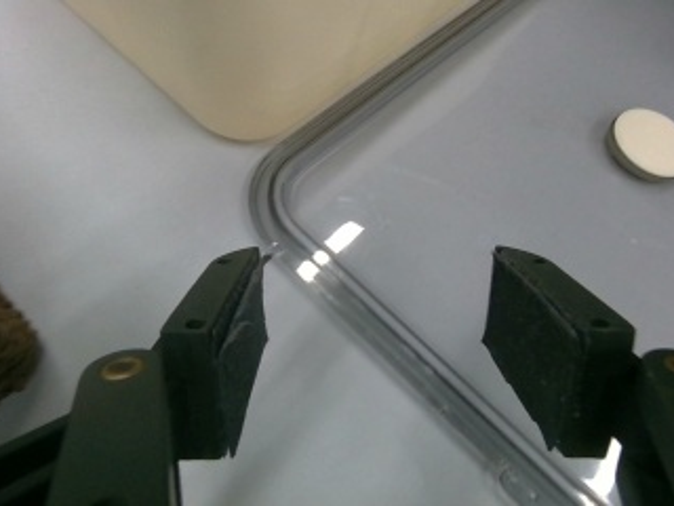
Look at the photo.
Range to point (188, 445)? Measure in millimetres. Seen from the camera, point (188, 445) lies at a depth of 73 mm.
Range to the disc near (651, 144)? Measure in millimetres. Seen from the camera, the disc near (651, 144) lies at a depth of 196 mm.
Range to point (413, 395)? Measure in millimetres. Seen from the camera, point (413, 395) lies at a depth of 143 mm.
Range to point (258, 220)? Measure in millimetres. Seen from the camera, point (258, 220) lies at a depth of 157 mm.
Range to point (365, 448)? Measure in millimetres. Seen from the camera, point (365, 448) lies at a depth of 134 mm.
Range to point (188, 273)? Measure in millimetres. Seen from the camera, point (188, 273) lies at a depth of 148 mm.
